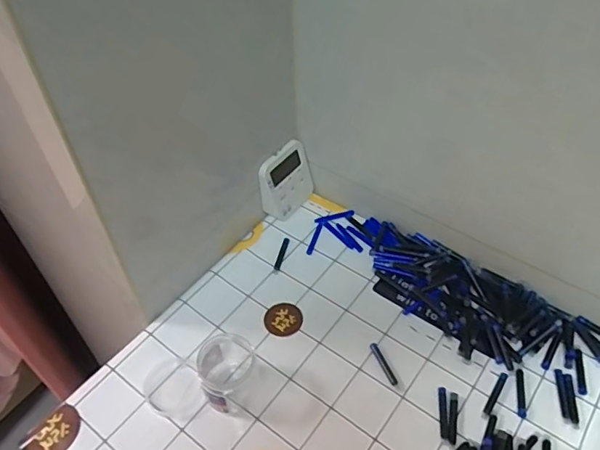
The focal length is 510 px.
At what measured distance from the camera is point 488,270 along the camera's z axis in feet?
1.873

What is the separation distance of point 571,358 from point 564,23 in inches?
12.23

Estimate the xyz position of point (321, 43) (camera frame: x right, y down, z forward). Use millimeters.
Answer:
(23, -194, 550)

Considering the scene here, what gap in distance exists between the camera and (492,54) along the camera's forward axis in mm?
464

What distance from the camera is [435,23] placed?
482 millimetres

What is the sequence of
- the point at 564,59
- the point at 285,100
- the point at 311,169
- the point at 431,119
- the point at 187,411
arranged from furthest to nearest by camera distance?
1. the point at 311,169
2. the point at 285,100
3. the point at 431,119
4. the point at 187,411
5. the point at 564,59

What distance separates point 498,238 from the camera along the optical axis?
21.69 inches

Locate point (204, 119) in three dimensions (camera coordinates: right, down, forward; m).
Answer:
(-0.098, -0.109, 0.530)

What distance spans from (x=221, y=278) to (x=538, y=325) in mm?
335

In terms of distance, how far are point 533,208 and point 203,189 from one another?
1.135 feet

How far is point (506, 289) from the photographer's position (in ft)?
1.790

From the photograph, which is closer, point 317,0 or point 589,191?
point 589,191

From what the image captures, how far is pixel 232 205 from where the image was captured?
0.604 m

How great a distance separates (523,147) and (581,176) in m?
0.057

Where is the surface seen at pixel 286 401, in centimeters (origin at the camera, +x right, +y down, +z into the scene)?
(-1.3, 16.6, 48.3)

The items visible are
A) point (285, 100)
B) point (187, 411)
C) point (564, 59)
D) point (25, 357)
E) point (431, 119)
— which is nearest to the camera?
point (564, 59)

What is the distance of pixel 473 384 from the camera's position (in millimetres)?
490

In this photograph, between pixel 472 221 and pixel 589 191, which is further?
pixel 472 221

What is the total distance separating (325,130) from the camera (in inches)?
24.34

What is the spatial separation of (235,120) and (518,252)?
0.334 meters

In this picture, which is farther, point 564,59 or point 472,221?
point 472,221

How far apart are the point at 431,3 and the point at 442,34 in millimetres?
29

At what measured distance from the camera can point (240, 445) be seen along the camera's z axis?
0.454m
